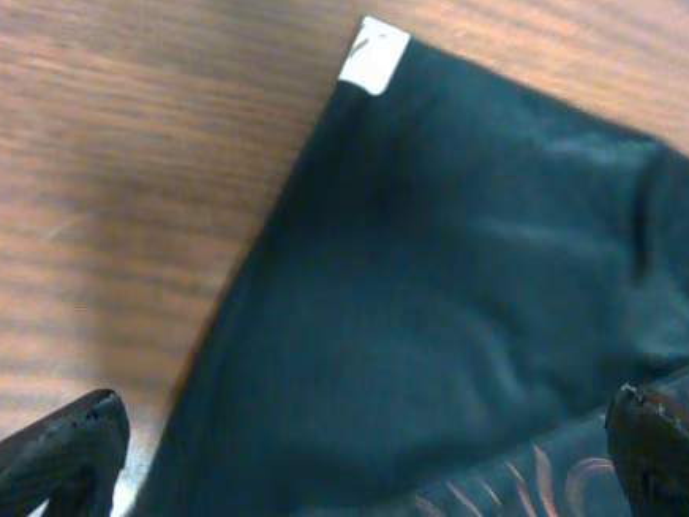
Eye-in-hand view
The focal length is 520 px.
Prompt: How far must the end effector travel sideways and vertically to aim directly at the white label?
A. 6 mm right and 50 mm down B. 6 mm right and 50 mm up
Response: B

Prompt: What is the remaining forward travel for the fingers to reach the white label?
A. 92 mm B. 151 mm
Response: B

